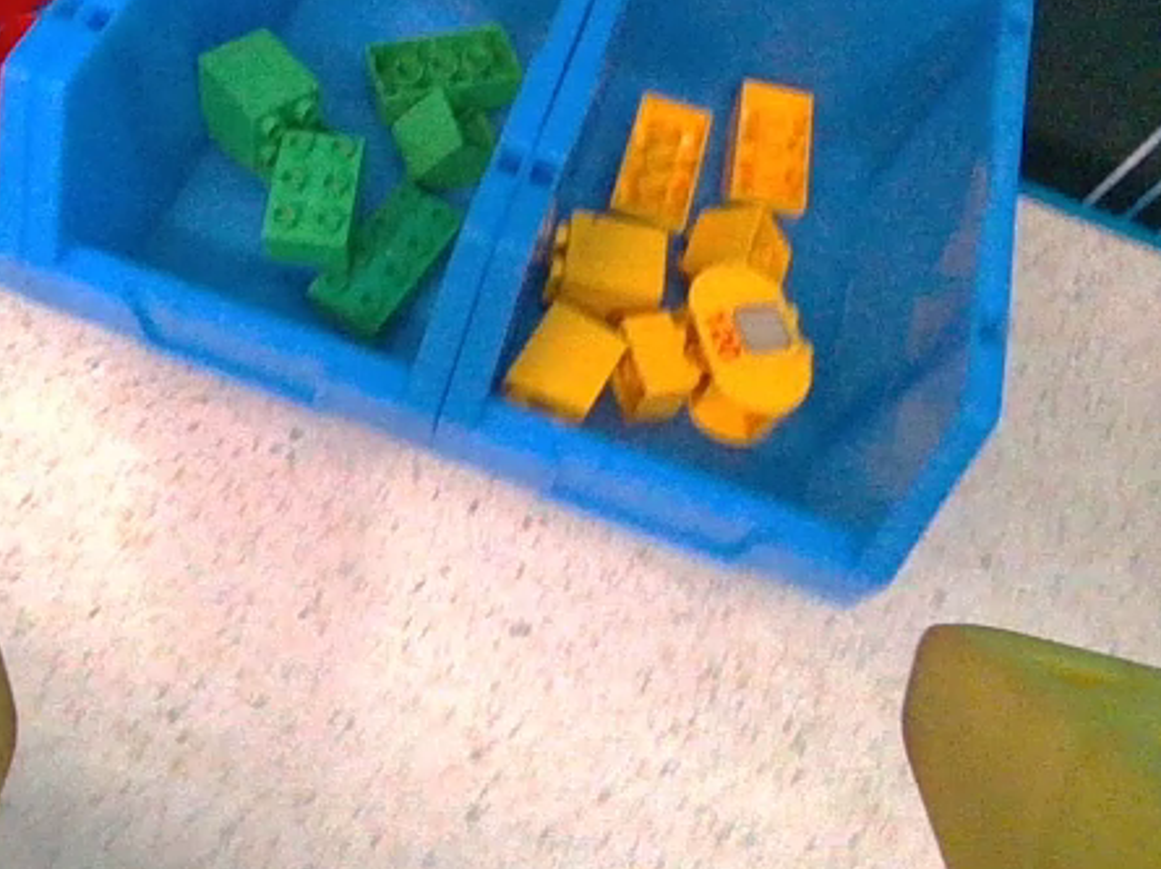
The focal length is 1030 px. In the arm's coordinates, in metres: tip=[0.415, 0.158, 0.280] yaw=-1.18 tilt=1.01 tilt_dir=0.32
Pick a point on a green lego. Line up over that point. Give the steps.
Green lego: pixel (309, 212)
Spot straight below the gripper: (367, 854)
Gap right in the image ≈ -0.029 m
Gap up in the image ≈ 0.208 m
Image right, in the arm's axes = (cos(yaw), sin(yaw)) = (cos(-1.18), sin(-1.18)) = (0.381, -0.925)
Image up, in the arm's axes = (-sin(yaw), cos(yaw)) = (0.925, 0.381)
Move = gap right × image right + gap up × image up = -0.029 × (0.381, -0.925) + 0.208 × (0.925, 0.381) = (0.181, 0.106) m
Target = tip + move = (0.415, 0.158) + (0.181, 0.106) = (0.596, 0.264) m
Length of the move = √(0.181² + 0.106²) = 0.210 m
Lined up to begin with (within 0.02 m)? 0.210 ≥ 0.02, so no
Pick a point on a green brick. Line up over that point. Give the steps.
Green brick: pixel (400, 241)
Spot straight below the gripper: (367, 854)
Gap right in the image ≈ 0.006 m
Gap up in the image ≈ 0.214 m
Image right, in the arm's axes = (cos(yaw), sin(yaw)) = (cos(-1.18), sin(-1.18)) = (0.381, -0.925)
Image up, in the arm's axes = (-sin(yaw), cos(yaw)) = (0.925, 0.381)
Move = gap right × image right + gap up × image up = 0.006 × (0.381, -0.925) + 0.214 × (0.925, 0.381) = (0.200, 0.076) m
Target = tip + move = (0.415, 0.158) + (0.200, 0.076) = (0.615, 0.234) m
Length of the move = √(0.200² + 0.076²) = 0.214 m
Lined up to begin with (within 0.02 m)? 0.214 ≥ 0.02, so no
